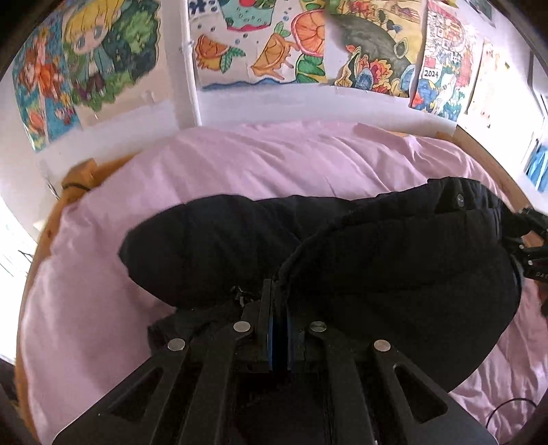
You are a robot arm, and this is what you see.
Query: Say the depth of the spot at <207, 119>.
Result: 37.7 centimeters
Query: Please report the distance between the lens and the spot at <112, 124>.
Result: 30.6 centimeters
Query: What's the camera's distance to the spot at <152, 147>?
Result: 38.1 centimeters
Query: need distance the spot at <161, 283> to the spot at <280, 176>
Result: 22.3 centimeters
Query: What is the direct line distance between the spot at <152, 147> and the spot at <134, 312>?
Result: 36.6 centimeters
